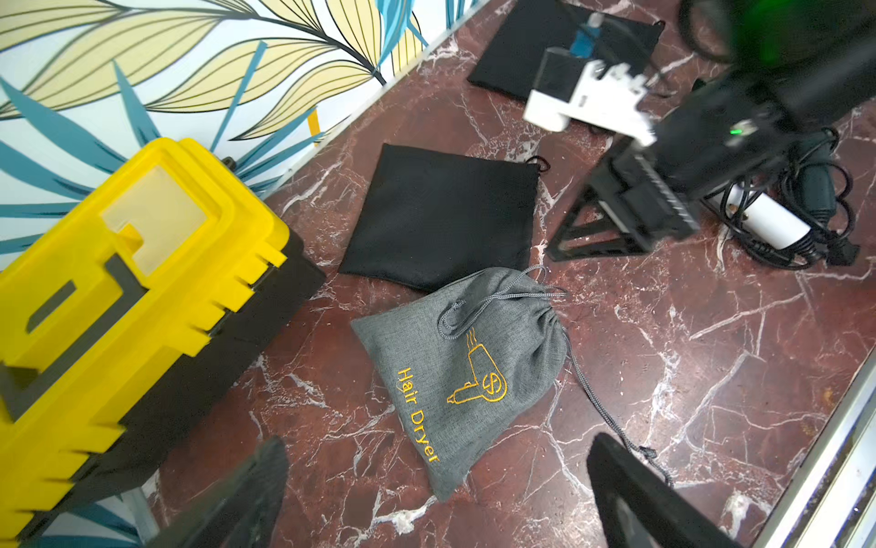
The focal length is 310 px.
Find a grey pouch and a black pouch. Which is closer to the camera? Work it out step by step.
Grey pouch: pixel (466, 350), depth ≈ 32.2 cm
Black pouch: pixel (445, 218), depth ≈ 43.6 cm
Depths: 32.2 < 43.6
Closer: grey pouch
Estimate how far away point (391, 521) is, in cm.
34.2
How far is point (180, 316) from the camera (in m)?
0.260
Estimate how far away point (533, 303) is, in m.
0.311
